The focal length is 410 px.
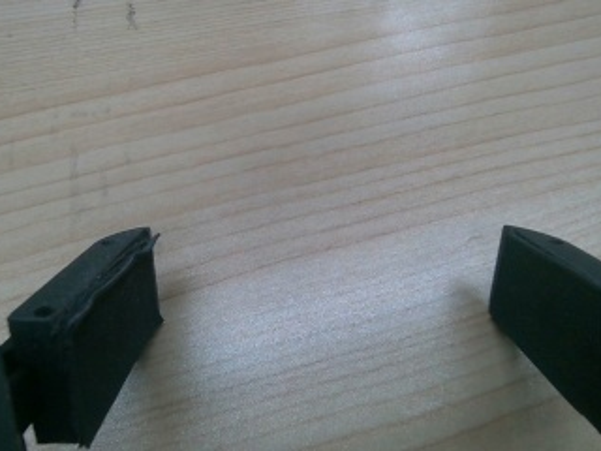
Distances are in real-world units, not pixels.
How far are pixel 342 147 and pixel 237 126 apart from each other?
0.034m

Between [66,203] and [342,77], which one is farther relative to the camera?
[342,77]

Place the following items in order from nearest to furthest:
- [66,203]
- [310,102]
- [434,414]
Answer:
1. [434,414]
2. [66,203]
3. [310,102]

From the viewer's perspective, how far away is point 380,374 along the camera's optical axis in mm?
99

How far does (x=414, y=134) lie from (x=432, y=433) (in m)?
0.085

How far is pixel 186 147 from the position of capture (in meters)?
0.126

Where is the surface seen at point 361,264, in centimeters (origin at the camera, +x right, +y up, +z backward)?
(1.6, -1.0, -11.1)

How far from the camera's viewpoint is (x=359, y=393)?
0.317 feet

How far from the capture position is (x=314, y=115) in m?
0.133

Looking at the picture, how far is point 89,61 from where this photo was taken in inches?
5.57

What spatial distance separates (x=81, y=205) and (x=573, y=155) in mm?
150

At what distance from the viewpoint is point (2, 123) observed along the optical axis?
0.419 feet

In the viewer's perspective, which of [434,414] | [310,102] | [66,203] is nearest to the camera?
[434,414]

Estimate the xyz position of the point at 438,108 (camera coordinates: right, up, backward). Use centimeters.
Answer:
(4.5, 3.9, -13.6)

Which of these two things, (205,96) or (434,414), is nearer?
(434,414)

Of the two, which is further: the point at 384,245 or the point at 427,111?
the point at 427,111

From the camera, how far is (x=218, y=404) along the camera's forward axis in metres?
0.094

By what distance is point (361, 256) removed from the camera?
4.42 inches

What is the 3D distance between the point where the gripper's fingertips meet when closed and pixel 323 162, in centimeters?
2.9

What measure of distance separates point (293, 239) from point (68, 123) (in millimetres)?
84

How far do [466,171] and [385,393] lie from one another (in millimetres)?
70

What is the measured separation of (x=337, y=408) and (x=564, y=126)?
4.46 inches

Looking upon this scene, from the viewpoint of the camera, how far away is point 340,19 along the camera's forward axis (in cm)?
15.4

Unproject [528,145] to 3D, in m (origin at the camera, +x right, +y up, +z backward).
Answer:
(0.071, 0.025, -0.130)

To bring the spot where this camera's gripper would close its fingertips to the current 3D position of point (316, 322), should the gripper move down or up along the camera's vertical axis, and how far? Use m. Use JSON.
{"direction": "down", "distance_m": 0.018}

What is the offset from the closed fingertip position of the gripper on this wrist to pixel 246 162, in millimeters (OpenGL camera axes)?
(-21, 26, -12)

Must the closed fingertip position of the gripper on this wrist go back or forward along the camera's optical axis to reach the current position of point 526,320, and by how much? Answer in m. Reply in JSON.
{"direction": "back", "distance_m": 0.030}
